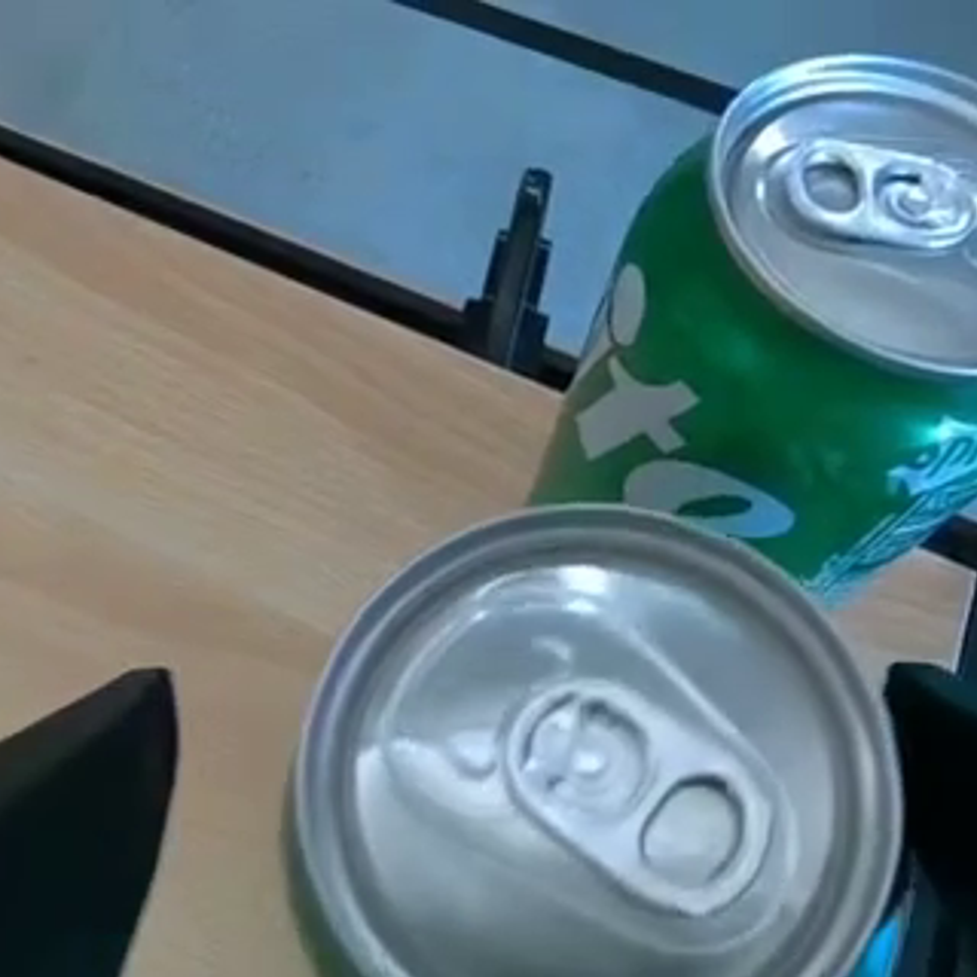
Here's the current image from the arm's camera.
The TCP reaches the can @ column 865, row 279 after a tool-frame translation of 0.04 metres right, 0.04 metres up and 0.03 metres forward.
